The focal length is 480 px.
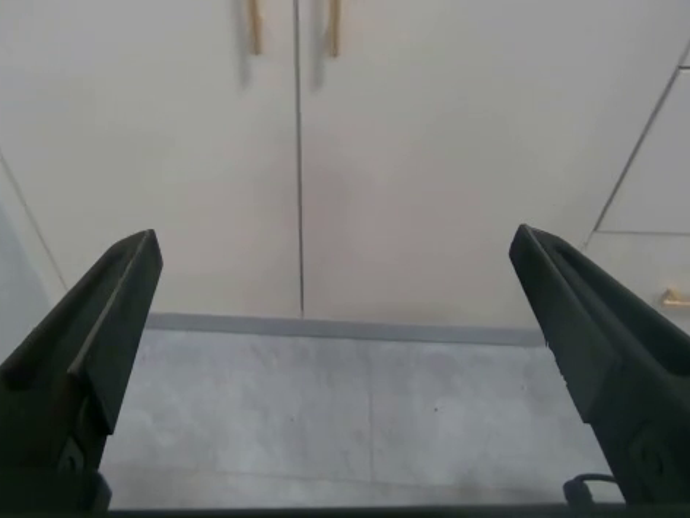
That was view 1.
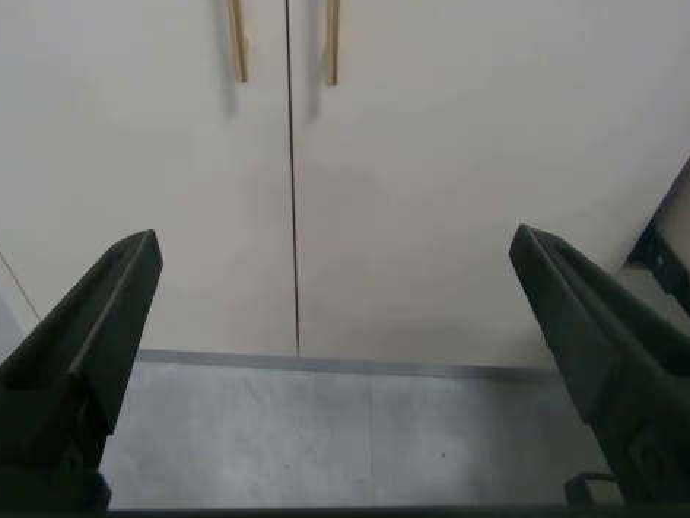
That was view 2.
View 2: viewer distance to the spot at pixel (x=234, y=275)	60.8 cm.
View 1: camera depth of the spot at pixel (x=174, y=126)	55.5 cm.
